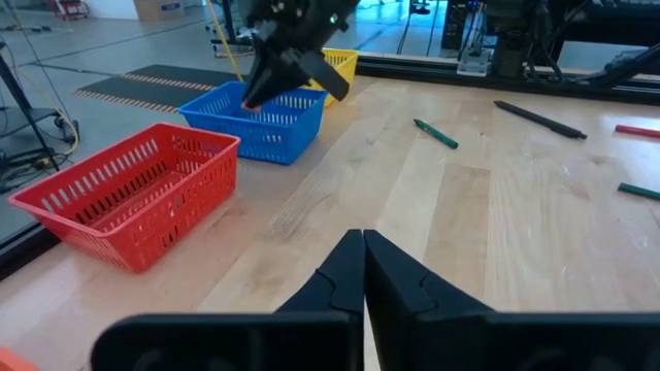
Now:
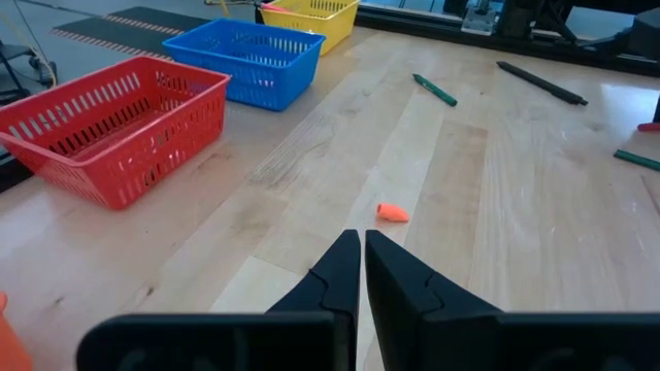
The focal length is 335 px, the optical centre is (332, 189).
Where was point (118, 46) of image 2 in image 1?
[135, 102]
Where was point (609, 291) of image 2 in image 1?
hidden
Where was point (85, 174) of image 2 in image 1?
[108, 243]
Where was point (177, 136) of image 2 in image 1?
[193, 198]
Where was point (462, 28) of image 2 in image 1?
[458, 71]
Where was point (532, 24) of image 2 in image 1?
[524, 64]
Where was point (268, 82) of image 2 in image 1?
[276, 138]
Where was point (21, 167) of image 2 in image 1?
[50, 235]
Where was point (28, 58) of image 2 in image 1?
[53, 118]
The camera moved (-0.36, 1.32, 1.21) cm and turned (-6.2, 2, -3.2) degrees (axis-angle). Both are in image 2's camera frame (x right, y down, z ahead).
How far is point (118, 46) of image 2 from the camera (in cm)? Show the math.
Match in image 1: (135, 102)
Lens distortion: small
With the camera's turn undone = (135, 102) rotated by (6.2, -2, 3.2) degrees = (118, 48)
Disparity in y = 48 − 46 = 2 px, too small to triangulate
Estimated depth ≈ 271.9 cm
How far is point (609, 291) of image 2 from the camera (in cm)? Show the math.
Match in image 1: hidden, so can't triangulate
Estimated depth ≈ 21.5 cm
